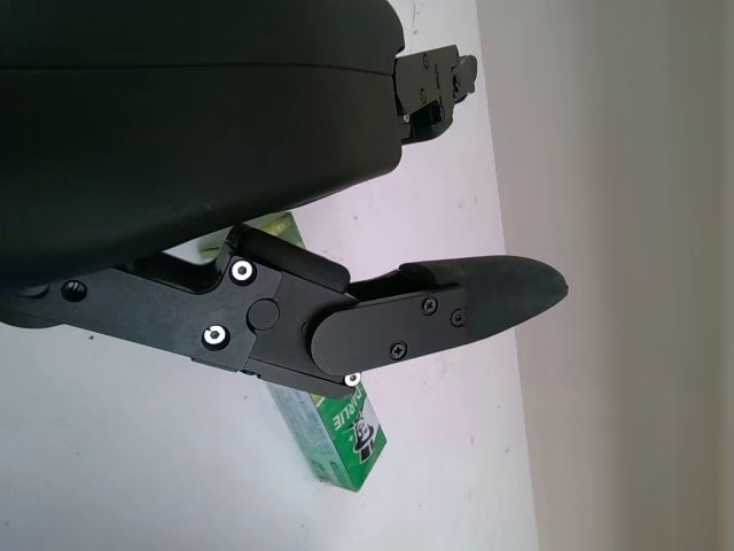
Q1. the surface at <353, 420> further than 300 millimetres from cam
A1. No

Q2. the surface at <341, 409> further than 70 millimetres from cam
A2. Yes

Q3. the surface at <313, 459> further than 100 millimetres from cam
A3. Yes

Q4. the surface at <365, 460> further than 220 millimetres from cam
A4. No

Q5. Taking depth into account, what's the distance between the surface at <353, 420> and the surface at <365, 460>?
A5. 14 millimetres

